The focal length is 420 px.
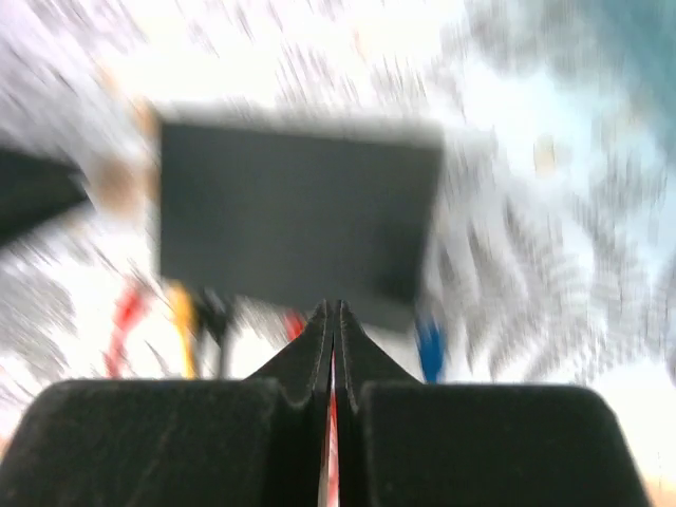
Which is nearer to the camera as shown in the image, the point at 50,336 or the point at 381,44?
the point at 381,44

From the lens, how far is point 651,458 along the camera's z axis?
0.670 ft

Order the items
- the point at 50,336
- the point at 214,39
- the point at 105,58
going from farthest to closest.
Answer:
1. the point at 50,336
2. the point at 105,58
3. the point at 214,39

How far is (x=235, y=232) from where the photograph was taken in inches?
9.46

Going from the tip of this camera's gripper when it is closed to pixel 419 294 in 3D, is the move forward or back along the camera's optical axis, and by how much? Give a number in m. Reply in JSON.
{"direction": "forward", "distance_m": 0.066}

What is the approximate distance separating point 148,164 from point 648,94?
0.911 ft

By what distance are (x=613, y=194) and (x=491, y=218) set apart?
54 millimetres

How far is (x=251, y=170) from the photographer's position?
230mm

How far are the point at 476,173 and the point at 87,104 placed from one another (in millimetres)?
263

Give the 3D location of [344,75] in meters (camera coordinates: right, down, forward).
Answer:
(0.003, -0.097, 0.220)

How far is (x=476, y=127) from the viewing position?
20.3 centimetres

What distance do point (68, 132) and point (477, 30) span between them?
0.279 meters

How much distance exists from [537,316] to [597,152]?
0.271 ft

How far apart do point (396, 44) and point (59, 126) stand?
247mm

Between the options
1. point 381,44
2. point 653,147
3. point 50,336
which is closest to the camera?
point 653,147

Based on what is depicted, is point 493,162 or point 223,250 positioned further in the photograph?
point 223,250

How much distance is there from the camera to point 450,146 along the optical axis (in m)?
0.209

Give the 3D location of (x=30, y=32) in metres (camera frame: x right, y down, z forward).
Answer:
(-0.217, -0.159, 0.289)

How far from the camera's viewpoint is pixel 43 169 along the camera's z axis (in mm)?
198

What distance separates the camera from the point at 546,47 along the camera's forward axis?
187 millimetres

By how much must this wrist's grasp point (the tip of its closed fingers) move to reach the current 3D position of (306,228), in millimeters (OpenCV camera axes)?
(-16, -35, 75)

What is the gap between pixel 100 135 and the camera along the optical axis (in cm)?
28.4

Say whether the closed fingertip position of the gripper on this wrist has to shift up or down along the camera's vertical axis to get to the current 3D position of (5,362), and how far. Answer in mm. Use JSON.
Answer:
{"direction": "down", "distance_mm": 75}

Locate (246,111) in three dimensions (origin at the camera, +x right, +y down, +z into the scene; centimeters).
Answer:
(-5.4, -8.6, 24.3)

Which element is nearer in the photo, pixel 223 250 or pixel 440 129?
pixel 440 129

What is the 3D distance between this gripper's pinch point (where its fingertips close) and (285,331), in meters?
0.120

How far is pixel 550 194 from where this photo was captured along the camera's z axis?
19.7cm
